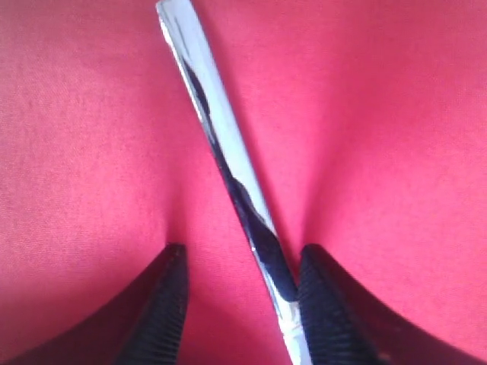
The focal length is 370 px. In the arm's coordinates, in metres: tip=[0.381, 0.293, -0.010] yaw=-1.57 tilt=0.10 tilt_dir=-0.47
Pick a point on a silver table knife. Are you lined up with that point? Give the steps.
Silver table knife: pixel (221, 152)
Where the gripper would land: (246, 268)
Error right in the picture: about -0.009 m
Error up in the picture: about 0.039 m
Picture right, in the arm's axes = (cos(yaw), sin(yaw)) = (cos(-1.57), sin(-1.57)) = (0.001, -1.000)
Picture up, in the arm's axes = (-sin(yaw), cos(yaw)) = (1.000, 0.001)
Move = error right * picture right + error up * picture up = -0.009 * (0.001, -1.000) + 0.039 * (1.000, 0.001) = (0.039, 0.009) m
New position = tip + move = (0.381, 0.293) + (0.039, 0.009) = (0.420, 0.302) m
Distance to move = sqrt(0.039^2 + 0.009^2) = 0.040 m
Lined up (within 0.02 m)? 0.040 >= 0.02, so no
